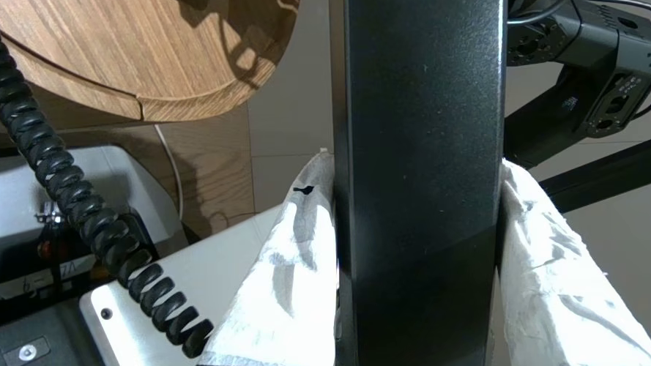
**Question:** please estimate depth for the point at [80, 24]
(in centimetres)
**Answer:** 30.6 cm

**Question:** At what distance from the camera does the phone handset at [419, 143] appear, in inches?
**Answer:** 4.7 in

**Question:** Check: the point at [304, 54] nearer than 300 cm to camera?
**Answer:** yep

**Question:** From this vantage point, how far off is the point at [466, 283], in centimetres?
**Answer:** 12.7 cm

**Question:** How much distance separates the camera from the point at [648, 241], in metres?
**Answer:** 0.884 m

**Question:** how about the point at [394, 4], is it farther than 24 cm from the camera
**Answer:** nope

